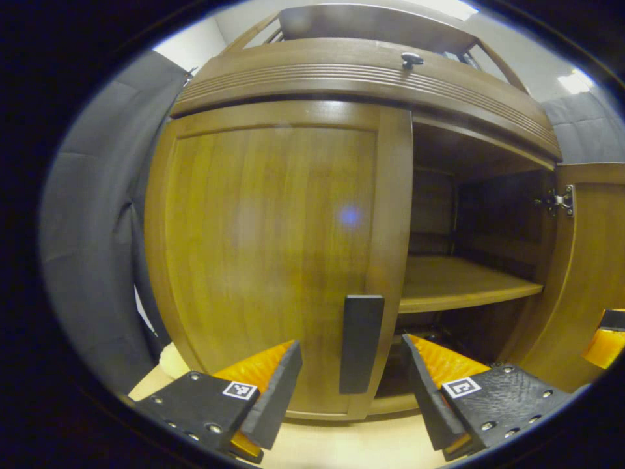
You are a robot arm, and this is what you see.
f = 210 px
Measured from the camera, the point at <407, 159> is 0.16 m away.
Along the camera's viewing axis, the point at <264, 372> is 0.10 m out.
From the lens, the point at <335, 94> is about 0.17 m away.
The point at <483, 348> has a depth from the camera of 0.27 m.
